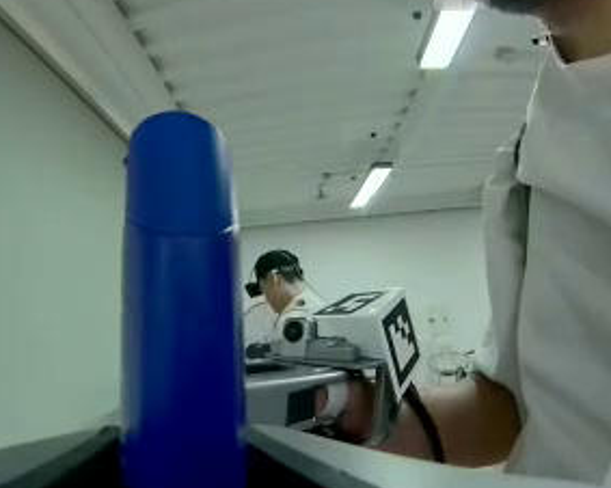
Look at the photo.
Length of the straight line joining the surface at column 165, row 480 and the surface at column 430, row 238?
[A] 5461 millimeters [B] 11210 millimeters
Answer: A
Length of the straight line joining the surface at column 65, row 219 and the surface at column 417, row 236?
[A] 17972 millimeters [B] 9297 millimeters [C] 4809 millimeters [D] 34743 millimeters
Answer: C
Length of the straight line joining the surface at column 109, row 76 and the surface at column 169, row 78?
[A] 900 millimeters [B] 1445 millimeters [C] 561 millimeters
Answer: C
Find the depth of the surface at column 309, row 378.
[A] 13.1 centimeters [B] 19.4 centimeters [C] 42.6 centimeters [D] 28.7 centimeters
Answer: B
